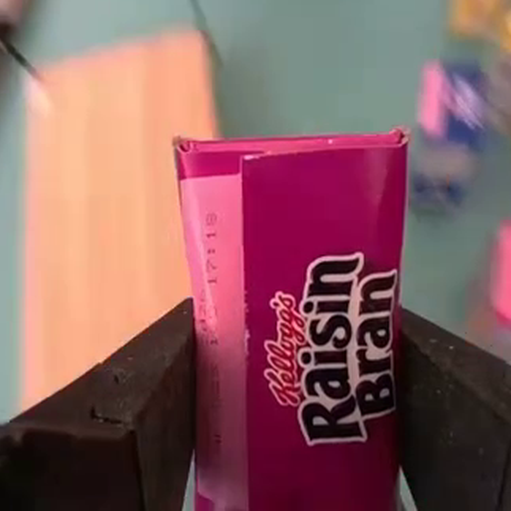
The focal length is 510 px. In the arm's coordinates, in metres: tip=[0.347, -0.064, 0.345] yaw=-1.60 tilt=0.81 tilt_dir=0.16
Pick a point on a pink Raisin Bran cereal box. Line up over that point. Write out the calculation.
Pink Raisin Bran cereal box: pixel (291, 201)
Spot straight below the gripper: (289, 321)
Offset right in the image ≈ 0.005 m
Offset up in the image ≈ 0.007 m
Image right, in the arm's axes = (cos(yaw), sin(yaw)) = (cos(-1.60), sin(-1.60)) = (-0.029, -1.000)
Image up, in the arm's axes = (-sin(yaw), cos(yaw)) = (1.000, -0.029)
Move = offset right · image right + offset up · image up = 0.005 · (-0.029, -1.000) + 0.007 · (1.000, -0.029) = (0.007, -0.005) m
New position = tip + move = (0.347, -0.064) + (0.007, -0.005) = (0.354, -0.069) m
Length of the move = √(0.007² + (-0.005)²) = 0.009 m
Lined up already (within 0.02 m)? 0.009 < 0.02, so yes
